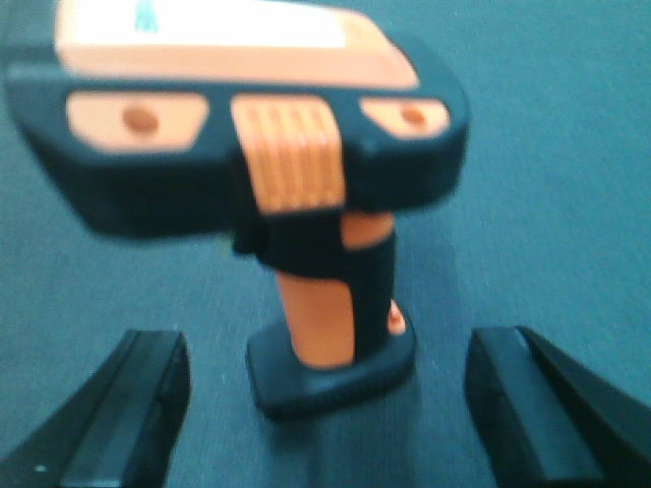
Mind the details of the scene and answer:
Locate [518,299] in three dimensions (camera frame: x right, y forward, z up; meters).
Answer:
(0.098, 0.256, -0.036)

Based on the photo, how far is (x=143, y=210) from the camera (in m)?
0.10

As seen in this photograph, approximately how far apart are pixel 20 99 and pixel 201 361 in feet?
0.60

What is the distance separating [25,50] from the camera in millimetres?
91

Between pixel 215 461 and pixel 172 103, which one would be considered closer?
pixel 172 103

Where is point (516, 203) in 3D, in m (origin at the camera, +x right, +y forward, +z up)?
(0.114, 0.300, 0.014)

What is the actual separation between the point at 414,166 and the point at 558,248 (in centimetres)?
19.3

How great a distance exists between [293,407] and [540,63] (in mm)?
333

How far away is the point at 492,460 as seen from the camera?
0.10 meters

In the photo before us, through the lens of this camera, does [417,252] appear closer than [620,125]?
Yes

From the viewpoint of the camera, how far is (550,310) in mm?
251

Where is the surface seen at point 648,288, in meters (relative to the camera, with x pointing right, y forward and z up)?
(0.162, 0.255, -0.030)

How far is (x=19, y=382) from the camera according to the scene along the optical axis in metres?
0.25

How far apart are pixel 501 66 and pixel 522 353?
35.6cm

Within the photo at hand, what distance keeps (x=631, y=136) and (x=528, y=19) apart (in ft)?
0.57

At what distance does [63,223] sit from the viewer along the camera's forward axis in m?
0.32

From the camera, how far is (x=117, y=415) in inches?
3.23

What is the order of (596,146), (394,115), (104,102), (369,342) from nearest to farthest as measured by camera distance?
(104,102) → (394,115) → (369,342) → (596,146)

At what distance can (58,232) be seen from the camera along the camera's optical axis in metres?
0.32

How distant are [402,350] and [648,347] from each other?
0.381 ft

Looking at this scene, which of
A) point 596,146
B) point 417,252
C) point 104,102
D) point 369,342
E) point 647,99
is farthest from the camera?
point 647,99

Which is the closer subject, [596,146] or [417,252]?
[417,252]

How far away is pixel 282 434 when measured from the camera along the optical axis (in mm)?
221
